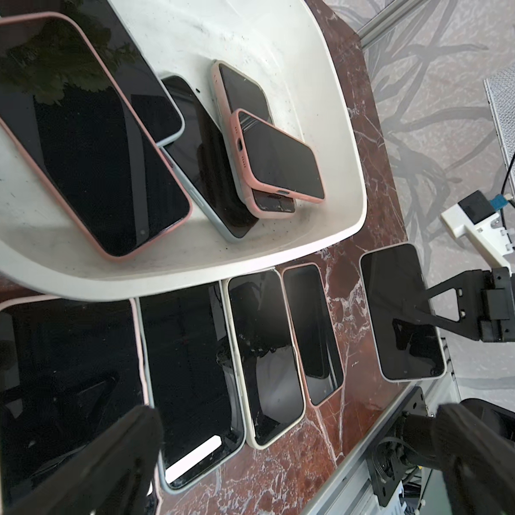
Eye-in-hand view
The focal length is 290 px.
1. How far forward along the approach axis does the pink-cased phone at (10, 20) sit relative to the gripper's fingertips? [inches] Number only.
6
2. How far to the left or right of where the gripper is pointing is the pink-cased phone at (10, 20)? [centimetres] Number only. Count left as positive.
17
